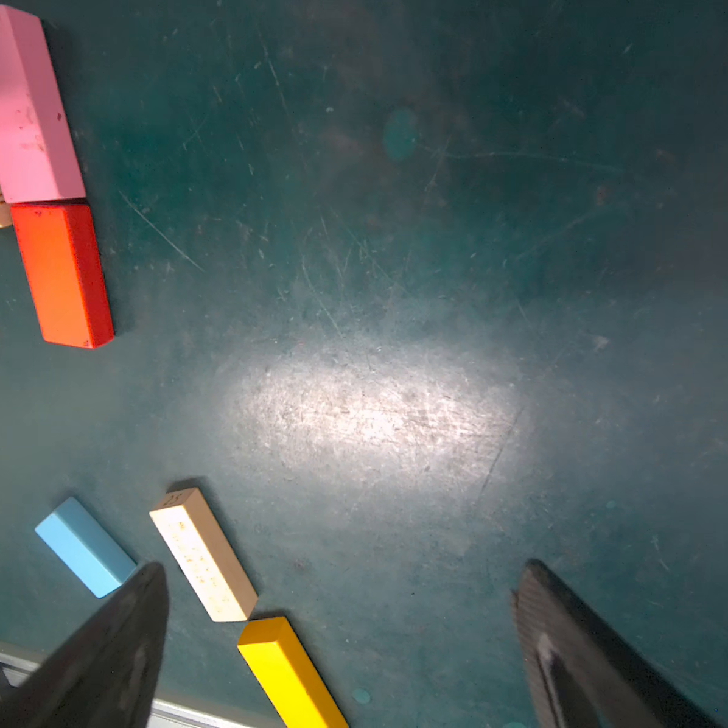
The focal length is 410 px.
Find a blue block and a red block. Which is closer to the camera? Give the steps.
Blue block: at (70, 531), depth ≈ 24.7 cm
Red block: at (53, 227), depth ≈ 17.2 cm
Compare the depths: 17.2 < 24.7
Closer: red block
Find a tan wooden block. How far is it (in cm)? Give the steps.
Pixel: (184, 518)
Endpoints: (169, 494), (241, 620)
Size in the image = √((241 − 169)² + (620 − 494)²) = 145 px
True size ≈ 8.0 cm
Distance = focal length × true size ÷ size in the image = 410 × 8.0 ÷ 145 = 22.6 cm
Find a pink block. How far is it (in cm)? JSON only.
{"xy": [1, 44], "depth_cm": 14.9}
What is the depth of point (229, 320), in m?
0.18
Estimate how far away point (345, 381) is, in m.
0.18
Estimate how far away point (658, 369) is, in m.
0.14
